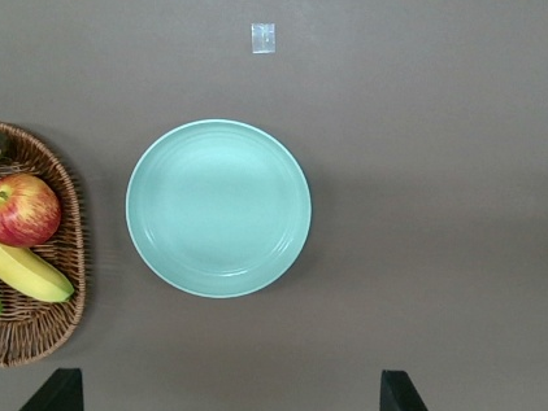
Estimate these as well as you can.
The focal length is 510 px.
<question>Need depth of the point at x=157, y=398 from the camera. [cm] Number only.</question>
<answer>62.0</answer>
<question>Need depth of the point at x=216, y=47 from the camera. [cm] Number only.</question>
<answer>52.2</answer>
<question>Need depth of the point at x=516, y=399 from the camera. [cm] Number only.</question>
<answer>62.4</answer>
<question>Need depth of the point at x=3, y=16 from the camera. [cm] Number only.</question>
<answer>51.2</answer>
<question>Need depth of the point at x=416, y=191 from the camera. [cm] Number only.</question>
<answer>56.2</answer>
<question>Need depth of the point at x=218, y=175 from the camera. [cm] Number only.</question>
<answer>55.2</answer>
